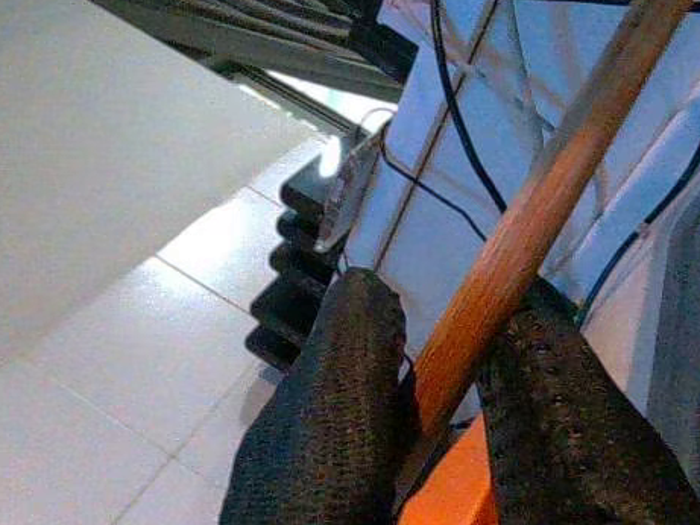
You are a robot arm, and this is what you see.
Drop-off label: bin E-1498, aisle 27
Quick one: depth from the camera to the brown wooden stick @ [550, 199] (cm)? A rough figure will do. 9
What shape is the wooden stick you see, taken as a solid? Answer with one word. Cylindrical
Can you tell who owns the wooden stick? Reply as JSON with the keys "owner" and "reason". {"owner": null, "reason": "The photo can't show who owns the stick."}
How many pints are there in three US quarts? Six pints
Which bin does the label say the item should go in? Bin E-1498
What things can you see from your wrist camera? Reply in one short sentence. I can see a wooden stick between two dark textured gripper fingers, some black cables, a stack of dark objects and a tiled floor.
